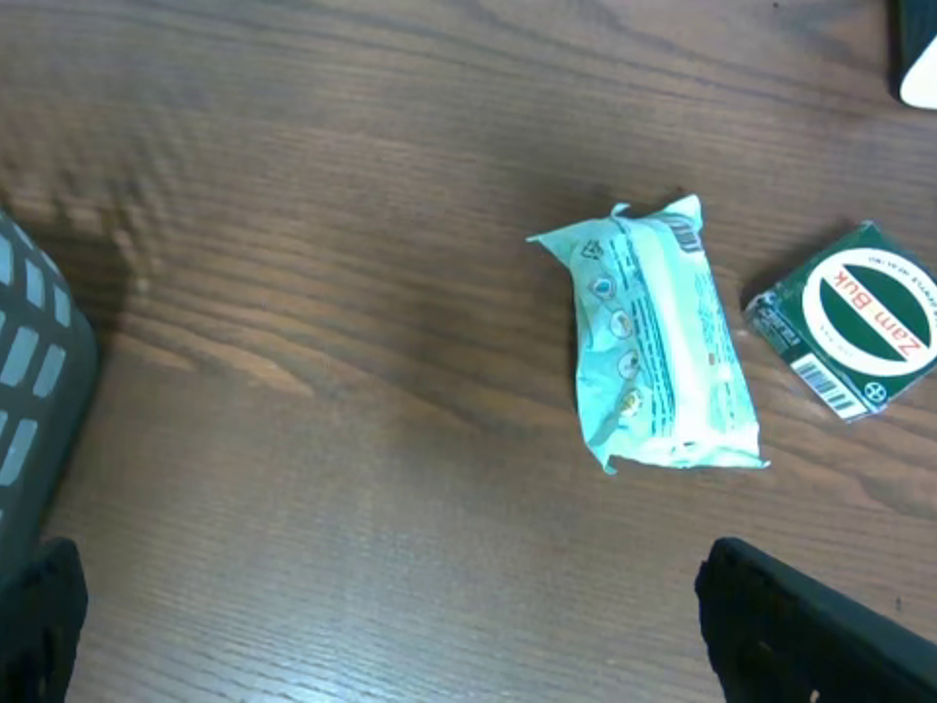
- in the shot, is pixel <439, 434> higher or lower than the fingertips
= higher
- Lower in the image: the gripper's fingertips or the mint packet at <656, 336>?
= the gripper's fingertips
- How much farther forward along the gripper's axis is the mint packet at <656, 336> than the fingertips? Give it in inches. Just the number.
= 6
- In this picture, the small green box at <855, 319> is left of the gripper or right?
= right
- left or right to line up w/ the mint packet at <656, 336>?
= right
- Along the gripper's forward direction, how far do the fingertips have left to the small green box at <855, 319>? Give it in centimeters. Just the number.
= 17
